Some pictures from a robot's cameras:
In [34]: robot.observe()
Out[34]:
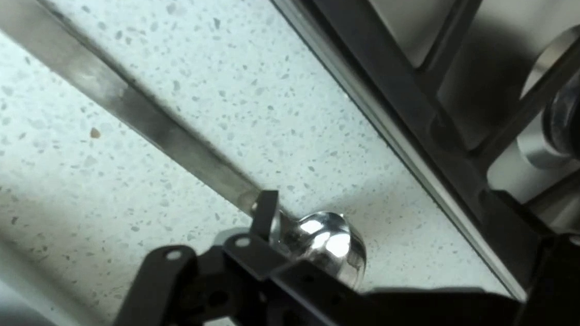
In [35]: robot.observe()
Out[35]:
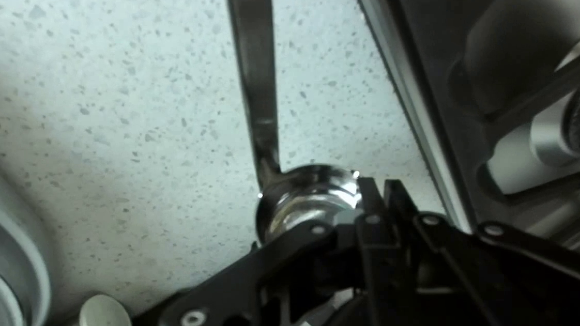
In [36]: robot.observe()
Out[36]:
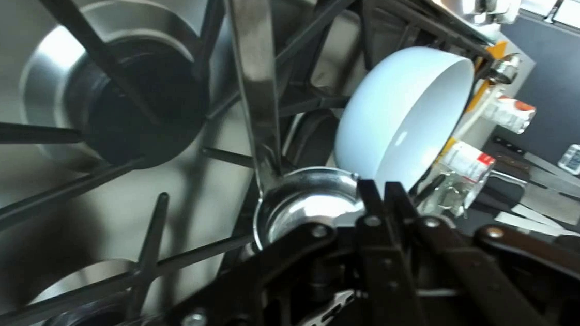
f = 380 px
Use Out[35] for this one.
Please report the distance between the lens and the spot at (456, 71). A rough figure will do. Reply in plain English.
155 millimeters, roughly.

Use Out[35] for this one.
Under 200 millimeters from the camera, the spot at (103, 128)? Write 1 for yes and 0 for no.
1

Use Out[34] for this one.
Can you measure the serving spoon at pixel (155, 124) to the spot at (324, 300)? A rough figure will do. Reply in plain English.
Just about 127 millimeters.

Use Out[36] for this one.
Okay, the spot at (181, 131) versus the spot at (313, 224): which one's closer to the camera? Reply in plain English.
Should be the spot at (313, 224).

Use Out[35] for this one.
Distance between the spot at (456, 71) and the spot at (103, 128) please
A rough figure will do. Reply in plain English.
Around 153 millimeters.

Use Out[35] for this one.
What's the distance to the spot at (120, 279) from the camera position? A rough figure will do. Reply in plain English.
Somewhere near 217 millimeters.

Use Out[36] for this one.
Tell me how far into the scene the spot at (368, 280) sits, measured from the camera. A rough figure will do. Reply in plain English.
It's about 90 millimeters away.

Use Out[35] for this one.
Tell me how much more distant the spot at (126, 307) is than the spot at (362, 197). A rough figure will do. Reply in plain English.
Around 82 millimeters, I think.

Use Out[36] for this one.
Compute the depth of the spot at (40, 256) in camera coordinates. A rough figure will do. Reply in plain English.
I'd estimate 308 millimeters.

